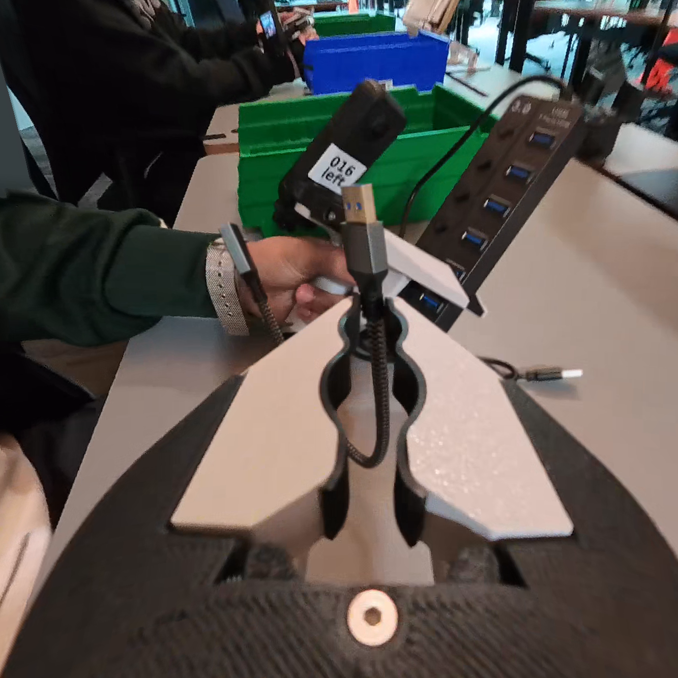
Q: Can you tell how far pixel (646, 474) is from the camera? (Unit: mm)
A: ~229 mm
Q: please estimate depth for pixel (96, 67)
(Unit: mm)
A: ~870 mm
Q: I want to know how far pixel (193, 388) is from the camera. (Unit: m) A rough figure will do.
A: ~0.32 m
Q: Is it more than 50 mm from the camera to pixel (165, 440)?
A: yes
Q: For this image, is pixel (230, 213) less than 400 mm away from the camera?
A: no
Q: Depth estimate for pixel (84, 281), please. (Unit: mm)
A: ~335 mm
